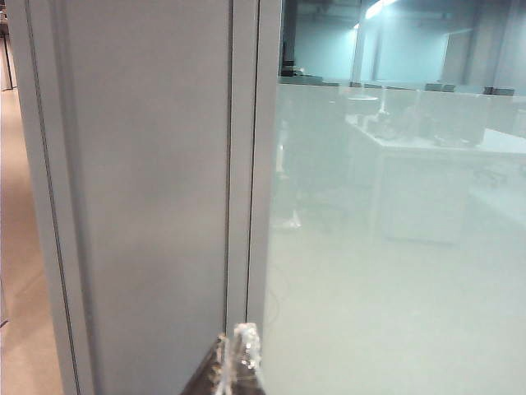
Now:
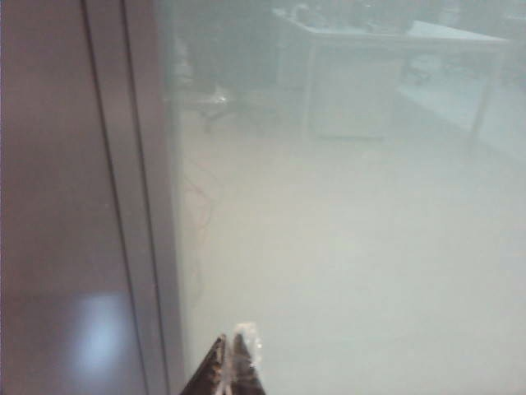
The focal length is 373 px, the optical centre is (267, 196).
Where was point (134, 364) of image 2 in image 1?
out of view
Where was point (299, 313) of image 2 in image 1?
out of view
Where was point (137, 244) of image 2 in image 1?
hidden
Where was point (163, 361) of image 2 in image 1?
out of view
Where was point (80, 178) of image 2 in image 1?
[204, 324]
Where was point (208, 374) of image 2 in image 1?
on the gripper
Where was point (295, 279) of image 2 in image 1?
out of view
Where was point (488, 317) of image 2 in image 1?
out of view
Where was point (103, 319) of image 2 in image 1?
out of view
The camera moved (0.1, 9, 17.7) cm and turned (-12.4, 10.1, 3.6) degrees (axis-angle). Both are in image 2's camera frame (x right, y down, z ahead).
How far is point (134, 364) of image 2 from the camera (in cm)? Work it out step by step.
Same point in image 1: out of view, so can't triangulate
Depth ≈ 46.0 cm
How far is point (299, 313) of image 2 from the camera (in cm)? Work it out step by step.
Same point in image 1: out of view, so can't triangulate
Depth ≈ 48.7 cm
